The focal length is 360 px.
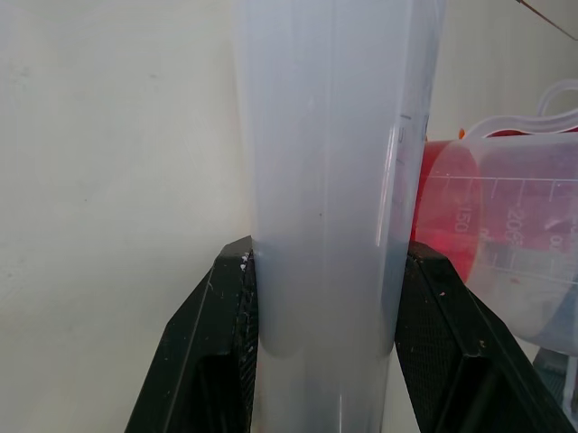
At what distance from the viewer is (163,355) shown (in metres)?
0.061

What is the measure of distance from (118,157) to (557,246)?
0.114 metres

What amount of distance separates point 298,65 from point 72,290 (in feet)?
0.230

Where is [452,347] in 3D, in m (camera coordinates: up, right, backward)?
(-0.022, 0.029, -0.061)

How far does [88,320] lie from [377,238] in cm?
6.9

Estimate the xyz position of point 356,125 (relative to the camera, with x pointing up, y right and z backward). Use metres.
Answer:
(0.017, 0.013, -0.066)

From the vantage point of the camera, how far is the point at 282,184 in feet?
0.230

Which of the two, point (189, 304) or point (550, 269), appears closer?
point (189, 304)

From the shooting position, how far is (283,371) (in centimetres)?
8.4

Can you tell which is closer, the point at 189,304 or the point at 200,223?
the point at 189,304

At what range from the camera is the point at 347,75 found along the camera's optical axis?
0.063 metres

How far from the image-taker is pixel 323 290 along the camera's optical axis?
73mm

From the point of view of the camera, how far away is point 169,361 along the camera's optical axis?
0.060 m

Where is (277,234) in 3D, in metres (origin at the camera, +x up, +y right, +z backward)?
(-0.003, -0.001, -0.073)

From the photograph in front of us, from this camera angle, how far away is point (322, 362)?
0.259 ft

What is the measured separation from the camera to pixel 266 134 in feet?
0.228

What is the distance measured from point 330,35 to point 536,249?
81 mm

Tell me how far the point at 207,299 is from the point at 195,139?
0.146 ft

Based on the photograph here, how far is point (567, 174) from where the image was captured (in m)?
0.091

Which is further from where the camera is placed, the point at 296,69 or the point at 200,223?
the point at 200,223

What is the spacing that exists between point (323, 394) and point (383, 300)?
27mm
